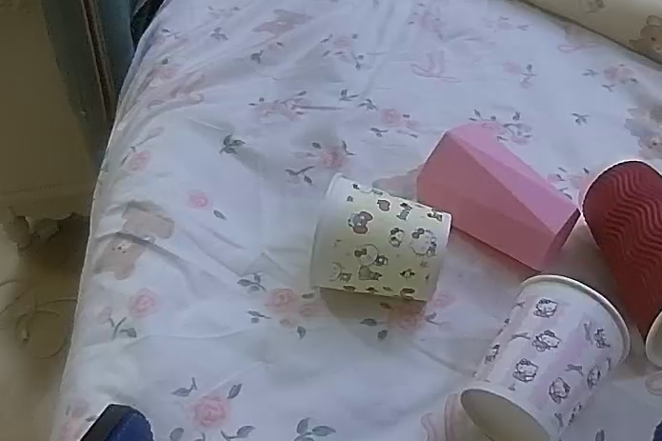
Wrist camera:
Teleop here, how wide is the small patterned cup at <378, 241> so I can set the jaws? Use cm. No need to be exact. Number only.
7
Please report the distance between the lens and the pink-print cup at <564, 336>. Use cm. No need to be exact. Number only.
27
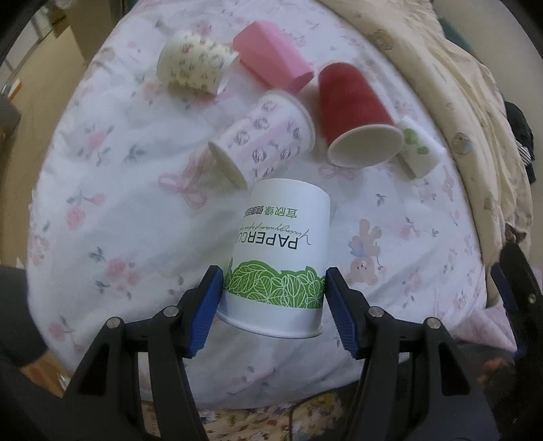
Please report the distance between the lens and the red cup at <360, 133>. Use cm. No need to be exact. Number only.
17
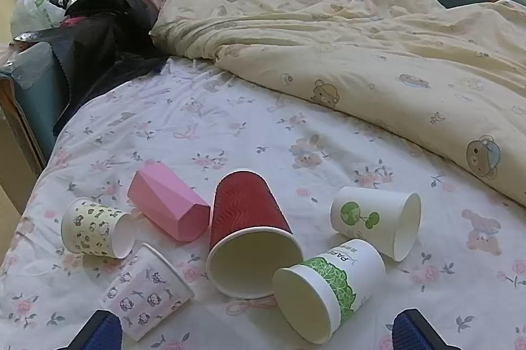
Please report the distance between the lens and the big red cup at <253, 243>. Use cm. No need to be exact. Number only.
28
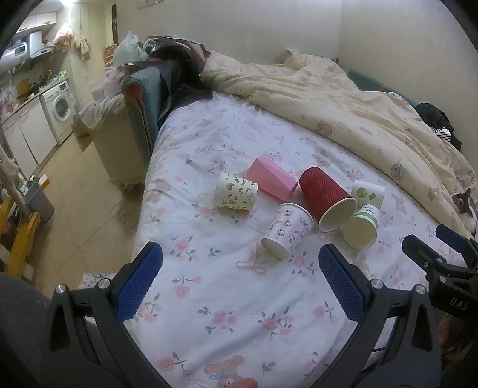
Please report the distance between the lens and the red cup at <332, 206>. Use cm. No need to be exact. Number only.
28
